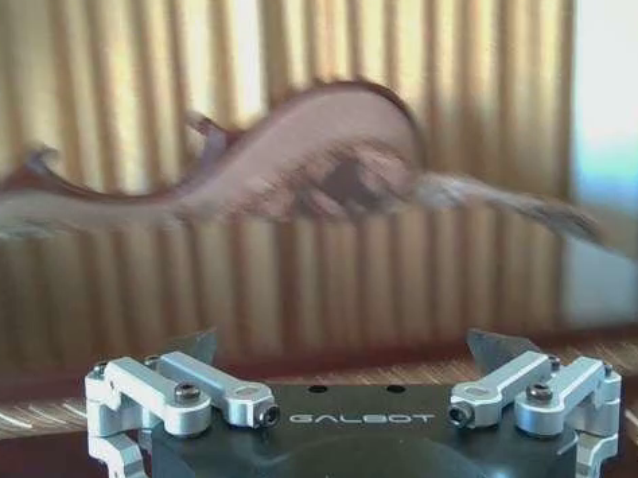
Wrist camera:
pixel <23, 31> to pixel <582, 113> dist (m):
2.38
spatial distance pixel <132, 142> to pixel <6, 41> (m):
0.66
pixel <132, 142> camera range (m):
2.35
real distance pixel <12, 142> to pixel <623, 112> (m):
2.50
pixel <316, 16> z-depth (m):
2.37
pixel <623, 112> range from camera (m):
1.89
